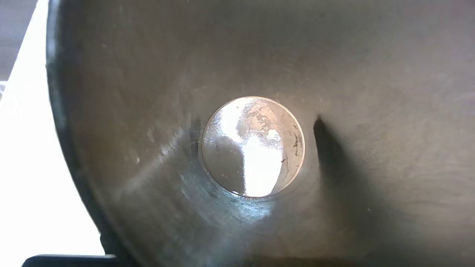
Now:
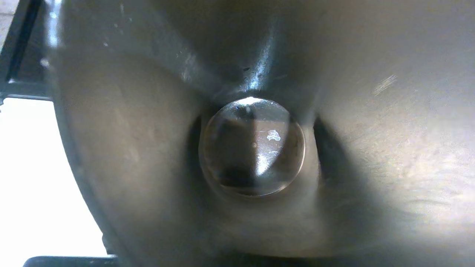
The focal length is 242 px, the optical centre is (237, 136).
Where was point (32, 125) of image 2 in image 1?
out of view
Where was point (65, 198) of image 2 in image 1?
out of view
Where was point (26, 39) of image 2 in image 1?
out of view
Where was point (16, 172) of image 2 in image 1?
out of view
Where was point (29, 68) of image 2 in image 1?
out of view
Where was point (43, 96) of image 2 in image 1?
out of view
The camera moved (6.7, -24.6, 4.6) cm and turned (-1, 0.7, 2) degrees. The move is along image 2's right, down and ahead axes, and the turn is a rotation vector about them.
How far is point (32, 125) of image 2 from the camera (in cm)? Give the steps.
Match in image 1: out of view, so can't triangulate
Depth by eye ≈ 14.2 cm
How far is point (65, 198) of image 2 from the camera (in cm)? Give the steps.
Match in image 1: out of view, so can't triangulate
Depth by eye ≈ 13.4 cm
